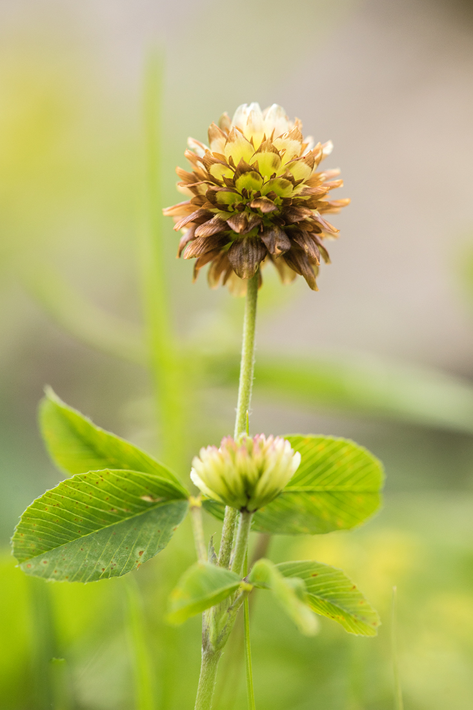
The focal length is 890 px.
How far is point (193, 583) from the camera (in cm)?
8.0
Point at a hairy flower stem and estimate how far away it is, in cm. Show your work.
Pixel: (241, 406)
Edge pixels: (224, 566), (256, 272)
Apparent span = √((256 − 224)² + (566 − 272)²) = 296 px
Real span ≈ 3.1 cm
Distance from the camera = focal length × real span / apparent span = 890 × 3.1 / 296 = 9.3 cm
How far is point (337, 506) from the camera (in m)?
0.11
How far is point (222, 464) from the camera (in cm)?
8.6
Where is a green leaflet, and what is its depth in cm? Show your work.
Pixel: (321, 490)
Edge pixels: (219, 518), (381, 464)
Apparent span = √((381 − 219)² + (518 − 464)²) = 171 px
Real span ≈ 2.1 cm
Distance from the camera = focal length × real span / apparent span = 890 × 2.1 / 171 = 10.9 cm
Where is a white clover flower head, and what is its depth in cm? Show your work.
Pixel: (246, 470)
Edge pixels: (191, 479), (300, 461)
Apparent span = √((300 − 191)² + (479 − 461)²) = 110 px
Real span ≈ 1.1 cm
Distance from the camera = focal length × real span / apparent span = 890 × 1.1 / 110 = 8.9 cm
